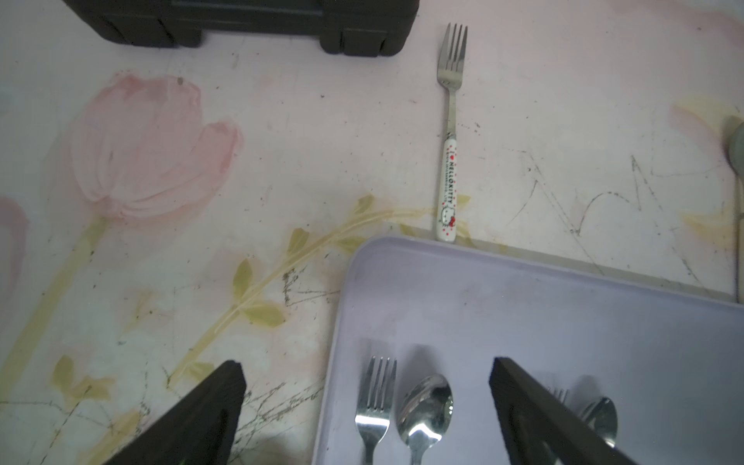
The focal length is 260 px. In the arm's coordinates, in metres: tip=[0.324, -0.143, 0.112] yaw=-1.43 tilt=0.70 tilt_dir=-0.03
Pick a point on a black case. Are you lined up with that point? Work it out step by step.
Black case: pixel (365, 28)
Going straight down, the gripper lands at: (349, 334)
Error right in the image ≈ 0.007 m
Error up in the image ≈ 0.204 m
Image right, in the arm's axes = (cos(yaw), sin(yaw)) = (cos(-1.43), sin(-1.43)) = (0.140, -0.990)
Image up, in the arm's axes = (-sin(yaw), cos(yaw)) = (0.990, 0.140)
Move = error right × image right + error up × image up = 0.007 × (0.140, -0.990) + 0.204 × (0.990, 0.140) = (0.203, 0.022) m
Goal = tip + move = (0.324, -0.143) + (0.203, 0.022) = (0.527, -0.121) m
Distance to move = √(0.203² + 0.022²) = 0.204 m
Lined up (within 0.02 m)? 0.204 ≥ 0.02, so no
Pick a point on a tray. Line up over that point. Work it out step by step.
Tray: pixel (443, 307)
Going straight down, the gripper lands at: (349, 334)
Error right in the image ≈ 0.070 m
Error up in the image ≈ 0.016 m
Image right, in the arm's axes = (cos(yaw), sin(yaw)) = (cos(-1.43), sin(-1.43)) = (0.140, -0.990)
Image up, in the arm's axes = (-sin(yaw), cos(yaw)) = (0.990, 0.140)
Move = error right × image right + error up × image up = 0.070 × (0.140, -0.990) + 0.016 × (0.990, 0.140) = (0.026, -0.067) m
Goal = tip + move = (0.324, -0.143) + (0.026, -0.067) = (0.350, -0.210) m
Distance to move = √(0.026² + (-0.067)²) = 0.072 m
Lined up before moving (within 0.02 m)? 0.072 ≥ 0.02, so no
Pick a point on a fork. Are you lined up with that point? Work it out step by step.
Fork: pixel (453, 47)
Going straight down, the gripper lands at: (349, 334)
Error right in the image ≈ 0.093 m
Error up in the image ≈ 0.233 m
Image right, in the arm's axes = (cos(yaw), sin(yaw)) = (cos(-1.43), sin(-1.43)) = (0.140, -0.990)
Image up, in the arm's axes = (-sin(yaw), cos(yaw)) = (0.990, 0.140)
Move = error right × image right + error up × image up = 0.093 × (0.140, -0.990) + 0.233 × (0.990, 0.140) = (0.244, -0.059) m
Goal = tip + move = (0.324, -0.143) + (0.244, -0.059) = (0.568, -0.202) m
Distance to move = √(0.244² + (-0.059)²) = 0.251 m
Lined up (within 0.02 m)? 0.251 ≥ 0.02, so no
